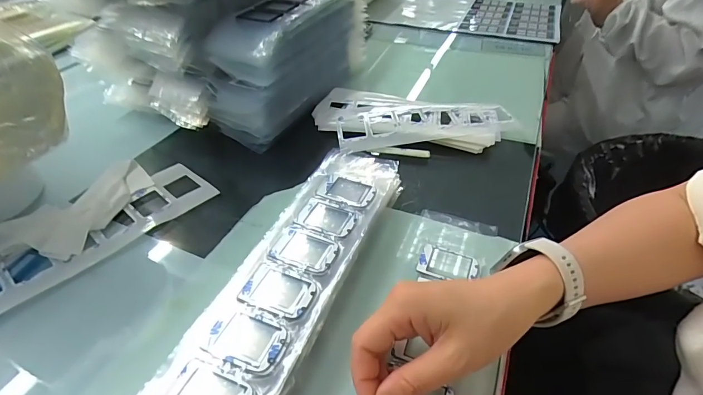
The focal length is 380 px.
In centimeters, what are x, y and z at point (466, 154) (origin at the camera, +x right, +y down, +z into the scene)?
(14.3, -5.3, 48.0)

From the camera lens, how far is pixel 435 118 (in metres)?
0.509

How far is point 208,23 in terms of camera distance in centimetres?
45.3

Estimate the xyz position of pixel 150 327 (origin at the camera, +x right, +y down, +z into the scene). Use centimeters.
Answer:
(-16.9, 10.9, 32.3)

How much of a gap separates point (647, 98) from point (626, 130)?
0.087 m

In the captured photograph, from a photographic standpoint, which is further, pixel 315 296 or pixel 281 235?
pixel 281 235

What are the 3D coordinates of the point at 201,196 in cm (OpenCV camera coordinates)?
(-16.7, -0.2, 42.9)

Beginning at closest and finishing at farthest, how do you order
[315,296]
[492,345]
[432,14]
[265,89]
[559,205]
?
1. [492,345]
2. [315,296]
3. [265,89]
4. [559,205]
5. [432,14]

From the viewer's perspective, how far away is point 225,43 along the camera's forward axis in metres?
0.451

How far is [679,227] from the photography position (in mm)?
303

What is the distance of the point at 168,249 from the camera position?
37.6 cm

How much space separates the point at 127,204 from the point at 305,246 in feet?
0.761

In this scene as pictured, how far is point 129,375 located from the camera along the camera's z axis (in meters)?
0.291

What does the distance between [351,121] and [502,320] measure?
0.345 m

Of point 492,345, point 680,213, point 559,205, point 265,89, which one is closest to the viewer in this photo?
point 492,345

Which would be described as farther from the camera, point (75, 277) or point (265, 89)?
point (265, 89)

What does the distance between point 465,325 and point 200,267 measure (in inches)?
9.81

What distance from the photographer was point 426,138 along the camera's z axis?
1.588ft

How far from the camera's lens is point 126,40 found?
445mm

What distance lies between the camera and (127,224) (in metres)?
0.406

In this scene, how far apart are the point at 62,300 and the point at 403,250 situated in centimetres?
30.7

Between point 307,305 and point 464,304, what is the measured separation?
0.363 feet

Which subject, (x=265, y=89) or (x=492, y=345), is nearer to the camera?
(x=492, y=345)
